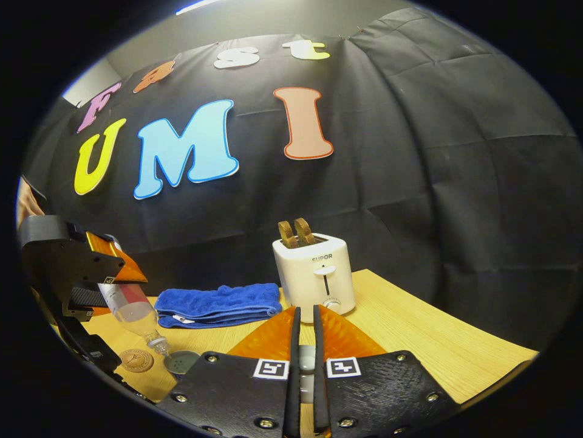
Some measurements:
Query: I'd like to know the distance between the point at <226, 176> and the point at <165, 283>. Answer in millimetres. Roughly is fine. Number only.
Result: 406
Query: Depth estimate for the point at <446, 138>, please. Answer in millimetres. Roughly is fine. Number only.
Result: 361
Query: Estimate how far from the lens the point at <226, 176> is. Answer in millimetres. Roughly is fine. Number only.
Result: 482
Query: So how far is the point at <173, 139> from the point at <278, 183> (millimetres)? Roughly is fine. Number only.
Result: 361
